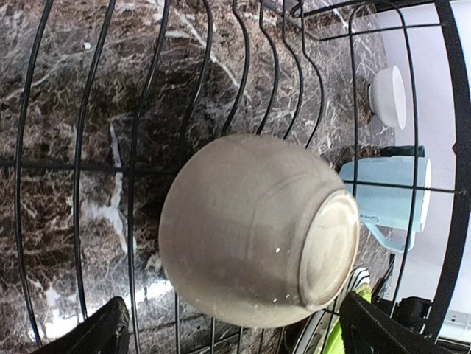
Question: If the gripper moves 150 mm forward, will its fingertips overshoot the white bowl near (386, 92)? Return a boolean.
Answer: False

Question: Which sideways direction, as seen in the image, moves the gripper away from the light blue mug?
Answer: Left

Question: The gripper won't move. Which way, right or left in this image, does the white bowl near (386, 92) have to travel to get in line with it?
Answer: Left

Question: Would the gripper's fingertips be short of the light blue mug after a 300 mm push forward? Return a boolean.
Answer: False

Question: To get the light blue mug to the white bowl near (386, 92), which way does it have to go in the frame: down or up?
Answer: Up

